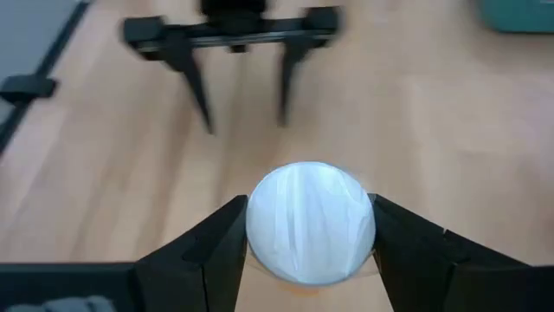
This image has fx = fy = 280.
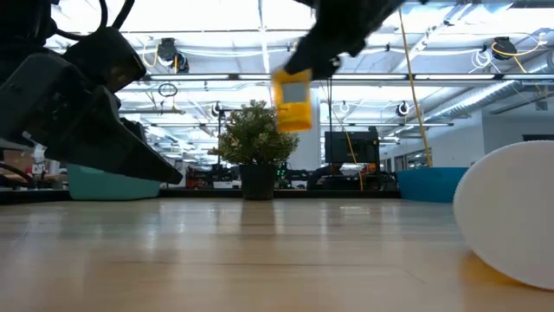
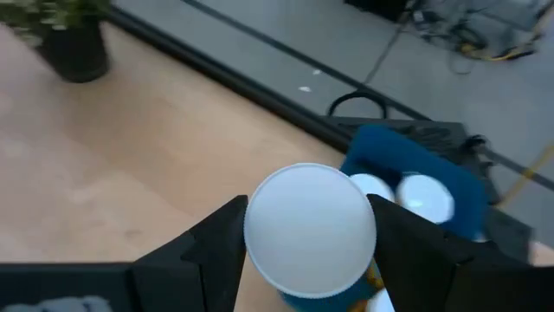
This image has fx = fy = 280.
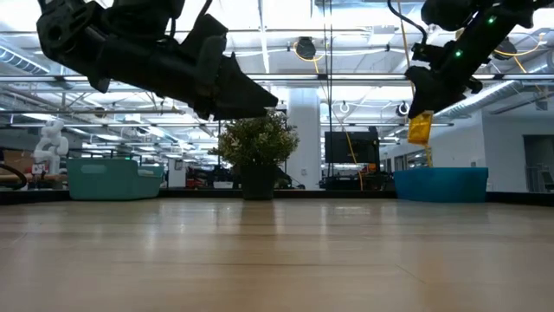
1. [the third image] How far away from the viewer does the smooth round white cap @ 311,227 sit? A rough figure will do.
Depth: 9 cm.
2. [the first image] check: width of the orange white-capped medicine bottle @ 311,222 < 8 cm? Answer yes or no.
yes
